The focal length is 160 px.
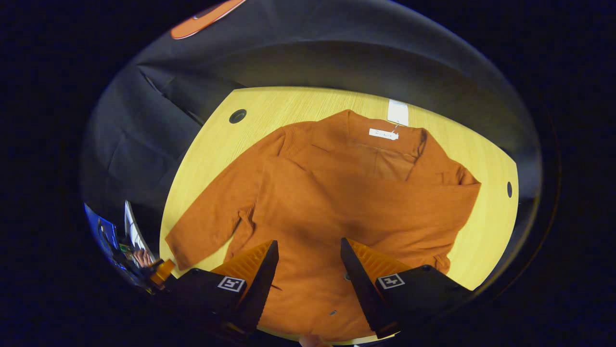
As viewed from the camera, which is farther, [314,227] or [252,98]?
[252,98]

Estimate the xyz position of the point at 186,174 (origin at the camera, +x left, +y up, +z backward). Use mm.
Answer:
(338, 10, -332)

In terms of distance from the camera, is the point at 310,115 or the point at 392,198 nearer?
the point at 392,198

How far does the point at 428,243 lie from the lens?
166 millimetres

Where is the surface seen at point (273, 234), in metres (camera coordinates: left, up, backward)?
(0.059, -0.106, -0.233)

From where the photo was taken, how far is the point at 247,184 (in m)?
0.26

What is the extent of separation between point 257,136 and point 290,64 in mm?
206

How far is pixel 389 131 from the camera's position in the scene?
0.26m

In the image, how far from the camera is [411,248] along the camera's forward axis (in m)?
0.18

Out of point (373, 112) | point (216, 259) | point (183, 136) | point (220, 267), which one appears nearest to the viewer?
point (220, 267)

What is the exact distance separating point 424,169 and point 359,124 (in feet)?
0.52

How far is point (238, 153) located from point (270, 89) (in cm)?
24.4

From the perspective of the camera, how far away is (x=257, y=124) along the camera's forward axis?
0.34 meters

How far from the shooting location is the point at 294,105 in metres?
0.34

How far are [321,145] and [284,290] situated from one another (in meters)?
0.29

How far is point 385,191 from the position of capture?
21.8cm

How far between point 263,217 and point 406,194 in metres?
0.23

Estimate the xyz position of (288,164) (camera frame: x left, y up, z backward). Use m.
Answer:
(0.033, 0.023, -0.241)

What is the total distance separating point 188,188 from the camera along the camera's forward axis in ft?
1.03

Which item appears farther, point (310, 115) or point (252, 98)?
point (252, 98)

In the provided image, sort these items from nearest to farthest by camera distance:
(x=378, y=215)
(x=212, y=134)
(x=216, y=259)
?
(x=378, y=215)
(x=216, y=259)
(x=212, y=134)

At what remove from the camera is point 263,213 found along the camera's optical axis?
238 mm

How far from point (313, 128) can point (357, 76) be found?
17.4 cm
